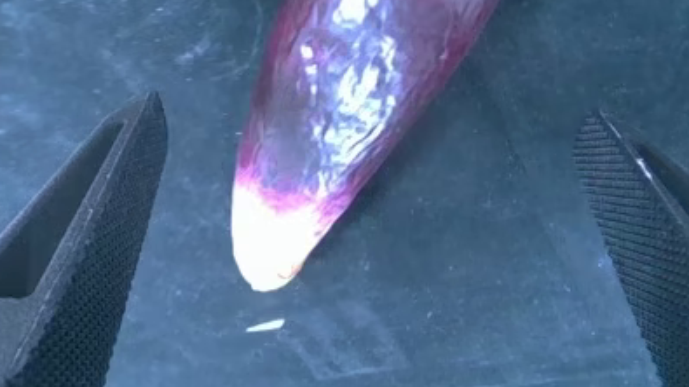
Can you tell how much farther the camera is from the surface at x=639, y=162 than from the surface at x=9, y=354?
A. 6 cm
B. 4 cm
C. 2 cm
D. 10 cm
B.
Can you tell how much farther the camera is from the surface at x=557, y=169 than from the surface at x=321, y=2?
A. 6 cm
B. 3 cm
A.
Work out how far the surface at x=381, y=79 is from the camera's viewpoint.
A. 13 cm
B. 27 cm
A.
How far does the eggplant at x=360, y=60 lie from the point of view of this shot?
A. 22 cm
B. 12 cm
B.
